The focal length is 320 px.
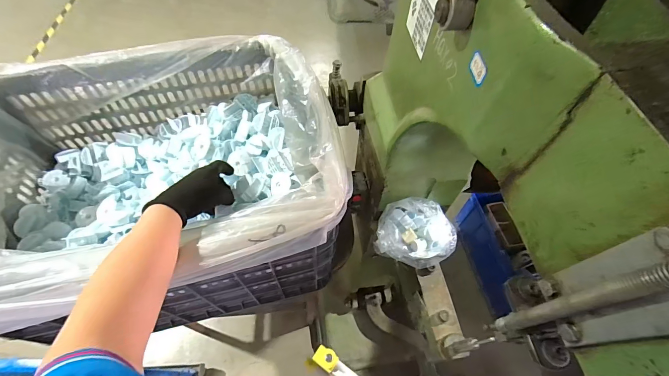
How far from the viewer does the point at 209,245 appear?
40.4 cm

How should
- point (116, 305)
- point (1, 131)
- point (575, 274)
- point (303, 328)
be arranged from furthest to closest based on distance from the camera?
point (303, 328) > point (1, 131) > point (116, 305) > point (575, 274)

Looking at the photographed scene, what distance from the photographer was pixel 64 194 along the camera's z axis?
67.8cm

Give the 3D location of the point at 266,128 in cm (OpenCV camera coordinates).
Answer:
(-13.7, -12.0, 63.7)

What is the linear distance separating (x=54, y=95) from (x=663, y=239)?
2.858 feet

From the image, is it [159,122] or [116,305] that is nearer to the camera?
[116,305]

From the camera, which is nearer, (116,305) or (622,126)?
(622,126)

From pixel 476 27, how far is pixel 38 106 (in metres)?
0.79

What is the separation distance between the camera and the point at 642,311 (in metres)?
0.15

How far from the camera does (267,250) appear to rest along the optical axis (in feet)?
1.36

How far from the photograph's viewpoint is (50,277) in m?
0.39

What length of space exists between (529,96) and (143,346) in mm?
395

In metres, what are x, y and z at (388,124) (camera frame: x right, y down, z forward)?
(0.087, -0.103, 0.510)

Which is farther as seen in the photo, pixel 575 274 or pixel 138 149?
pixel 138 149

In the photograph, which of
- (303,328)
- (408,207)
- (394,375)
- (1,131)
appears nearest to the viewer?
(408,207)

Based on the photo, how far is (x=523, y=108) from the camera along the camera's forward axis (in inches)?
8.60

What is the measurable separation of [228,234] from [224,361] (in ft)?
3.76

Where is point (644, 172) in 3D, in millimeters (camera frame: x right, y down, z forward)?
(148, -7, 150)

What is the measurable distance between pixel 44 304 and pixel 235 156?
1.115 feet

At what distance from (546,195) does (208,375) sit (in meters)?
1.43

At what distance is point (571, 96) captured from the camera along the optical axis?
18.5 centimetres

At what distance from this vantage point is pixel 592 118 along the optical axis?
0.569ft

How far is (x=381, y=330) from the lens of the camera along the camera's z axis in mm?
1265
